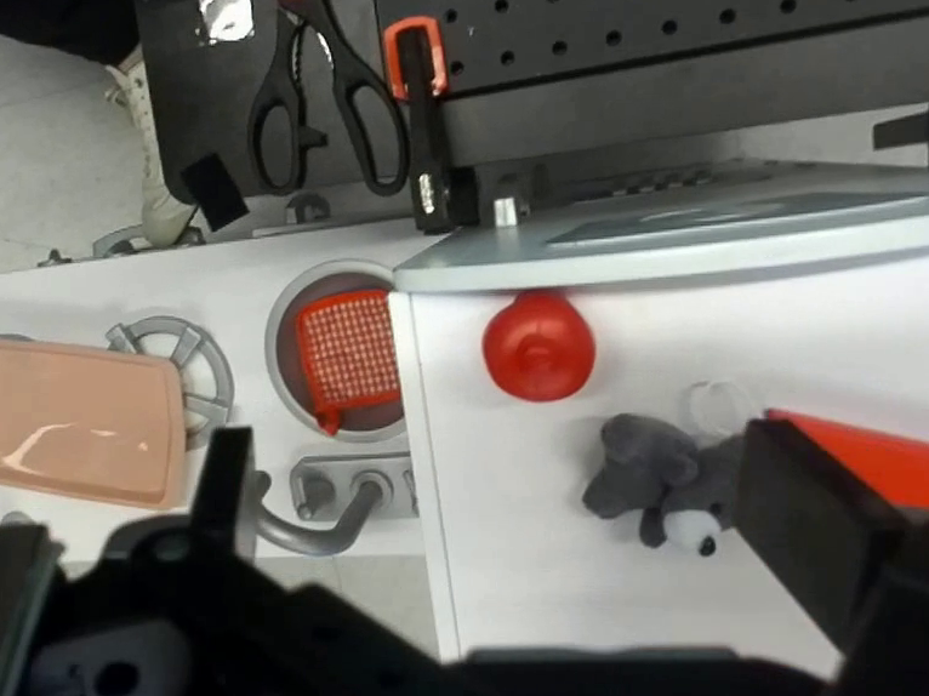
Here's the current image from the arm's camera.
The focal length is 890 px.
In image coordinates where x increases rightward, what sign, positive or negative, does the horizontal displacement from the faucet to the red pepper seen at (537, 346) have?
Positive
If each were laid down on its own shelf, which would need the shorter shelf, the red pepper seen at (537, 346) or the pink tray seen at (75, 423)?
The red pepper
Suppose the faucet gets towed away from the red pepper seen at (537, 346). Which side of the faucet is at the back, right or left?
Right
